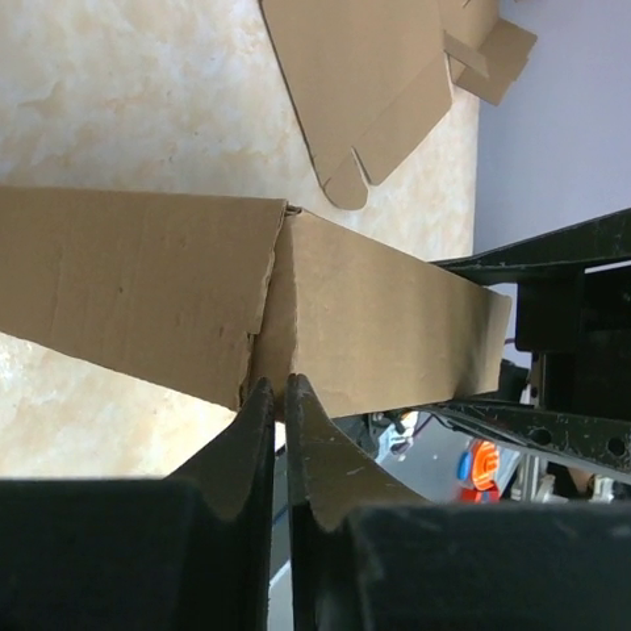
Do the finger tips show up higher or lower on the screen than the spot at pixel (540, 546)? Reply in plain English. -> In the camera image, the finger tips appear higher than the spot at pixel (540, 546).
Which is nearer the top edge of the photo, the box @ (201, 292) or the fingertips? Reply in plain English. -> The box @ (201, 292) is closer to the top edge than the fingertips.
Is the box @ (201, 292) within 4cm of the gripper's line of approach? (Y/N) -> Y
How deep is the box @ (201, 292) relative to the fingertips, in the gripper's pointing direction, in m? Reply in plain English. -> The gripper's remaining advance to be level with the box @ (201, 292) is 0.034m.
